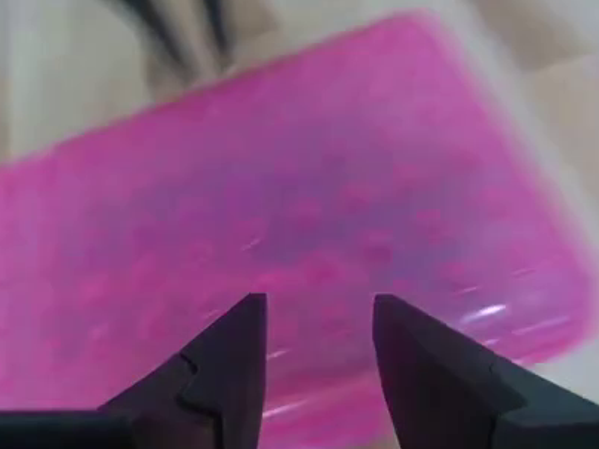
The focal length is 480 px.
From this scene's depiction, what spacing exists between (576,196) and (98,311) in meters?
0.192

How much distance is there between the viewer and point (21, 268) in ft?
0.522

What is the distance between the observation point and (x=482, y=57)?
0.245 meters

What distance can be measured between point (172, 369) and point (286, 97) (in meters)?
0.130

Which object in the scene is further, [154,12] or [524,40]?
[524,40]

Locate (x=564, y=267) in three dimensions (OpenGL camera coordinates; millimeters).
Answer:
(75, -12, -139)

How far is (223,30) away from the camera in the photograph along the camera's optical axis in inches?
7.28

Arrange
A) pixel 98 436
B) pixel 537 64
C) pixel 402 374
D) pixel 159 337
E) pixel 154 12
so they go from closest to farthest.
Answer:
pixel 98 436 → pixel 402 374 → pixel 159 337 → pixel 154 12 → pixel 537 64

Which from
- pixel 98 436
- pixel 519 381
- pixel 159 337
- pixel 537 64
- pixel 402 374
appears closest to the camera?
pixel 98 436

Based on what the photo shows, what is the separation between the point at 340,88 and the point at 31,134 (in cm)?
20.1

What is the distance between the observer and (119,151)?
17.4 cm

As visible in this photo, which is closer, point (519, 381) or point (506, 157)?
point (519, 381)

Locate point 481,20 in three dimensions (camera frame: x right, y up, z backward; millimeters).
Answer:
(94, 106, -255)

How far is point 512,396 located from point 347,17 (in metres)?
0.251

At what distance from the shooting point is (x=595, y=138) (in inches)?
8.50

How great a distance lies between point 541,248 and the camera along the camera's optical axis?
14.2 centimetres

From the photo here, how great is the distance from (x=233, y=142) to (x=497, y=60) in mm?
150

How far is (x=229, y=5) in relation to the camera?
29.5cm

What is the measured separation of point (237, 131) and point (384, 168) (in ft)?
0.177

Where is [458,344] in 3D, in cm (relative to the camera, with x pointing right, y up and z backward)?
(2.6, -2.0, -7.9)

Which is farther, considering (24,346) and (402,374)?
(24,346)

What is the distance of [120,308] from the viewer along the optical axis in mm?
146

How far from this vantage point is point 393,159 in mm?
161
